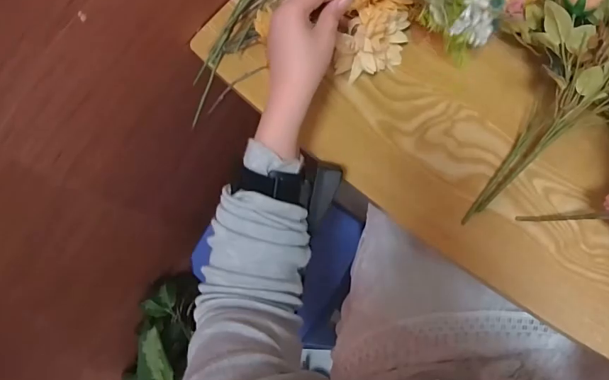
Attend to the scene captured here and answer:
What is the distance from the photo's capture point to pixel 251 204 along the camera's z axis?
0.394m

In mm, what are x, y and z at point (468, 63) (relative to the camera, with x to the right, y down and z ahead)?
(187, -148, 462)

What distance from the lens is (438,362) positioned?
538 millimetres

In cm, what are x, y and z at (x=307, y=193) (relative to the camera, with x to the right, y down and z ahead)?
(0.3, 0.3, 43.2)

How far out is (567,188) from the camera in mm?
401

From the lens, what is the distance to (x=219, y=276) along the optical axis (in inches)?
16.07

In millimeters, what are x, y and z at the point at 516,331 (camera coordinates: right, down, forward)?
(271, 202, 519)

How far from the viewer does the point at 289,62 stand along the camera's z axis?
39.1 centimetres

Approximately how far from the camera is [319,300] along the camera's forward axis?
744 mm

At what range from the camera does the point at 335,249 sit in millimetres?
723

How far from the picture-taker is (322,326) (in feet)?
2.484

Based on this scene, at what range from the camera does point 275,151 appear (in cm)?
40.1
